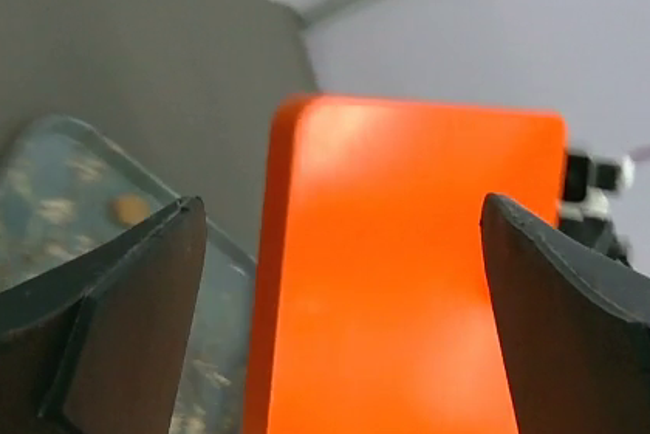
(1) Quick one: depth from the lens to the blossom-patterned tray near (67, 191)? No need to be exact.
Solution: about 513 mm
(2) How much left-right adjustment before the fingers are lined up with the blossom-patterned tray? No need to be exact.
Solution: left by 234 mm
